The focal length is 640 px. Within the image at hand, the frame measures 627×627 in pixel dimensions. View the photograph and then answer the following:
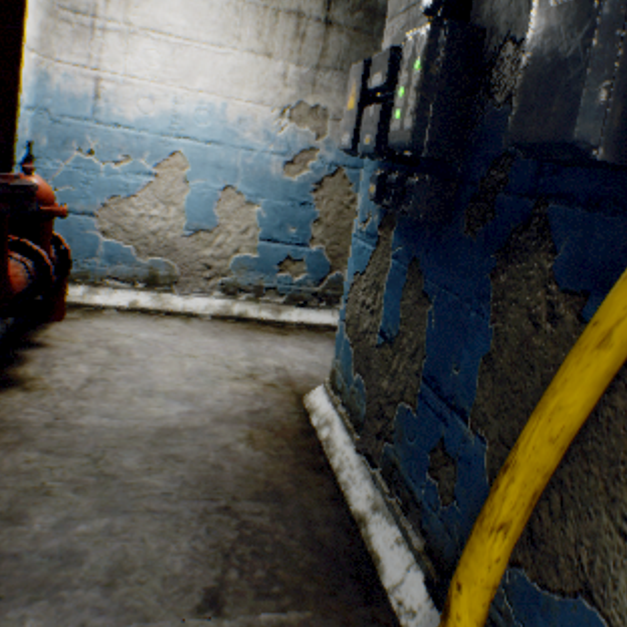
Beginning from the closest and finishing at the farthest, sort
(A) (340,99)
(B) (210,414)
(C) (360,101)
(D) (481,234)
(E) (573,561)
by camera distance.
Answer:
1. (E) (573,561)
2. (D) (481,234)
3. (C) (360,101)
4. (B) (210,414)
5. (A) (340,99)

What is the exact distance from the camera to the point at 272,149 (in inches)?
191

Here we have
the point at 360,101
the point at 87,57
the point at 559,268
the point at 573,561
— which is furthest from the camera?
the point at 87,57

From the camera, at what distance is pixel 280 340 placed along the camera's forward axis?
463 cm

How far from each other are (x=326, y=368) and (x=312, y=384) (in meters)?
0.35

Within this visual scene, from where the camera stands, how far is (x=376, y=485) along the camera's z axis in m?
2.37

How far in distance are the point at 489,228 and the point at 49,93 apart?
146 inches

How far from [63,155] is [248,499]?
3.11 metres

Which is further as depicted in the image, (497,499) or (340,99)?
(340,99)

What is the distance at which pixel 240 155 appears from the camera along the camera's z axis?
4.81 metres

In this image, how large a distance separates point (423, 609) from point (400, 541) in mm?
286

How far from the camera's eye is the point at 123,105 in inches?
182

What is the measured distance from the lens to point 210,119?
4722 mm

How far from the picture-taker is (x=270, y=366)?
4.03m

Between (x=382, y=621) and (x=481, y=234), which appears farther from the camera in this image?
(x=382, y=621)

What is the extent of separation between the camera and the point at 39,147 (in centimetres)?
451

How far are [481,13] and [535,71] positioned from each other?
32.5 inches

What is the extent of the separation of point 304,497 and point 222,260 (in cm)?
276

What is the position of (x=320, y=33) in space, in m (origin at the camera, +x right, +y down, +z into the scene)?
(0.08, -2.05, 4.67)

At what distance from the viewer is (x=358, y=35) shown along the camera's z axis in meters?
4.71

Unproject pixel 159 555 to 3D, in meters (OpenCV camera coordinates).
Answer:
(-0.44, 0.73, 2.11)

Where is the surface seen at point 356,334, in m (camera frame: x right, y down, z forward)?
(0.21, 0.09, 2.91)

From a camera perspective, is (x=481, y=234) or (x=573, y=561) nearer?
(x=573, y=561)
